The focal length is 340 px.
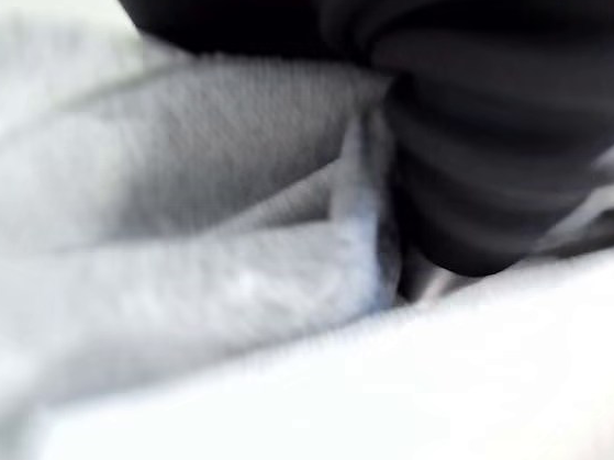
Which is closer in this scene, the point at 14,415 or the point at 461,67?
the point at 461,67

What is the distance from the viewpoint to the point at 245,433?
9.4 centimetres

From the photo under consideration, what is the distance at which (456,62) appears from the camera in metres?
0.077

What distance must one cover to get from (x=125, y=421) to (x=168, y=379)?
2.3 centimetres

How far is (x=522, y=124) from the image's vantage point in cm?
7.6

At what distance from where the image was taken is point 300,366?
3.92 inches

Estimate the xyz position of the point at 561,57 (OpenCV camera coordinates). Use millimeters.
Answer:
(49, -33, 68)

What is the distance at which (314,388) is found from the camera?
103 millimetres

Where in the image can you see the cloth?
(178, 245)

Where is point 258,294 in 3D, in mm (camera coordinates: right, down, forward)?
(-16, 21, 111)

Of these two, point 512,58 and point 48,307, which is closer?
point 512,58

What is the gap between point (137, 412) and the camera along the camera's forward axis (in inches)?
4.35

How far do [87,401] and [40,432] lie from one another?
0.044ft

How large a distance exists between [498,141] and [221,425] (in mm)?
107

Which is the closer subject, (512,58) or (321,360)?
(512,58)

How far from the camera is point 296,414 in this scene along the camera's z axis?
0.096 meters

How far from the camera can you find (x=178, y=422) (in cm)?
11.0

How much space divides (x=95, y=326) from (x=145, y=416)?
0.116ft
